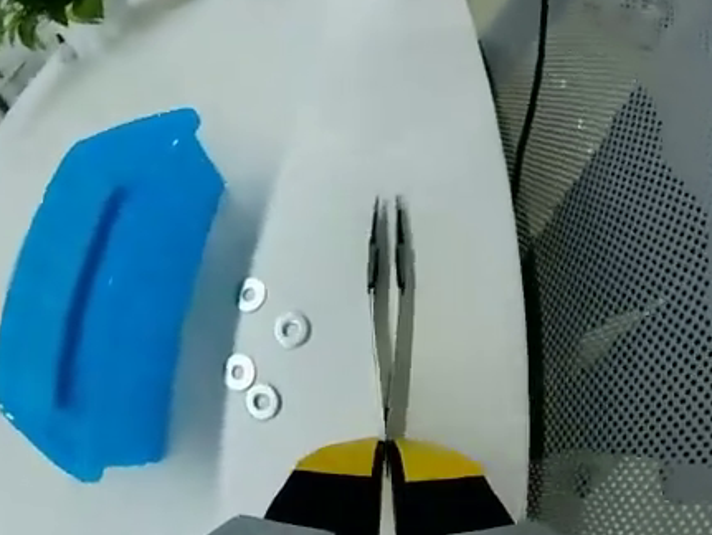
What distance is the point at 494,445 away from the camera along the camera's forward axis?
116 mm

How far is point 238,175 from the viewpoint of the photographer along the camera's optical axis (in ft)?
0.627

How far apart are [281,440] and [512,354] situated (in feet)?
0.334

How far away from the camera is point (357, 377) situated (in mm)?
136

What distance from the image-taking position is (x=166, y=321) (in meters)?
0.143

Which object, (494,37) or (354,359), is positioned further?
(494,37)

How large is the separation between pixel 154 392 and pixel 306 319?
8.0 cm

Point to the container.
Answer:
(93,304)

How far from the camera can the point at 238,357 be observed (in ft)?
0.481

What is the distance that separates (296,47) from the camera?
0.803 feet

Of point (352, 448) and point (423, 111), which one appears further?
point (423, 111)

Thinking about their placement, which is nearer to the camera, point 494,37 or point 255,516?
point 255,516

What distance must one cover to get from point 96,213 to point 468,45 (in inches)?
11.57

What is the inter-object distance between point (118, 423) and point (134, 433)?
12 millimetres

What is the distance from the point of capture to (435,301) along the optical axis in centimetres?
14.4

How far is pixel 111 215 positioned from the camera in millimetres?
197

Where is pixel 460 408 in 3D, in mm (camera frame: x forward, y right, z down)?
(124, 40, 56)

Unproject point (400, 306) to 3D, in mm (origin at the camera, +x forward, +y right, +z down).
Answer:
(145, 19, 16)

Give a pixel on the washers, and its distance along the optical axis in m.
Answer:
(289, 327), 0.150 m

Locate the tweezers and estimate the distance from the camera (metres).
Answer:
(392, 304), 0.146 metres
